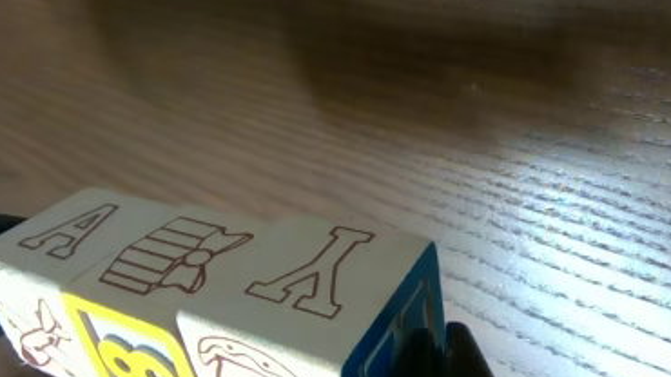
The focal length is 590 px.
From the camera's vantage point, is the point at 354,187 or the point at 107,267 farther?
the point at 354,187

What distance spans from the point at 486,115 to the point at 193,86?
0.380 feet

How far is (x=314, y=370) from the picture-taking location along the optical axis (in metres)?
0.086

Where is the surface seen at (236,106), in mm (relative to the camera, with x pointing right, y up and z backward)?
(-33, 29, -211)

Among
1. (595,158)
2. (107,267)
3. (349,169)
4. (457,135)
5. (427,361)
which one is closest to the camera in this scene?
(427,361)

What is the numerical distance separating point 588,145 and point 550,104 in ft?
0.046

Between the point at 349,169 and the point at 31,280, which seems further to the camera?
the point at 349,169

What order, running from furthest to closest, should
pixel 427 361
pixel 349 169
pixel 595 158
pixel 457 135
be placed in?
pixel 349 169 → pixel 457 135 → pixel 595 158 → pixel 427 361

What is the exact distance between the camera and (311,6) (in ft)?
0.586

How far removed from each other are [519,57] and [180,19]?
0.418 feet

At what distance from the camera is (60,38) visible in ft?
0.872

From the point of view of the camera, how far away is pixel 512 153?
151 millimetres

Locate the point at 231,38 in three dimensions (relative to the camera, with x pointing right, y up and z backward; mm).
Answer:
(-34, 51, -203)

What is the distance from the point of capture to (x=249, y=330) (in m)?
0.093

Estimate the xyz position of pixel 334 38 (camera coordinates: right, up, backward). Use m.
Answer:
(0.000, 0.045, -0.177)

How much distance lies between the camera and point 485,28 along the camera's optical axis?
0.479ft

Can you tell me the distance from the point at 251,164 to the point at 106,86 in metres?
0.083

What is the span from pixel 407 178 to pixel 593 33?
0.224ft

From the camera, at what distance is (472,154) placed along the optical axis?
0.159 m

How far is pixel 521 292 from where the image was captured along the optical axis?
0.162m

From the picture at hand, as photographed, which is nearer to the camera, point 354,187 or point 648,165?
point 648,165

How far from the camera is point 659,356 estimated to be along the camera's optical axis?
0.142 metres

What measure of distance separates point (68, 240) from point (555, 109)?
113 millimetres
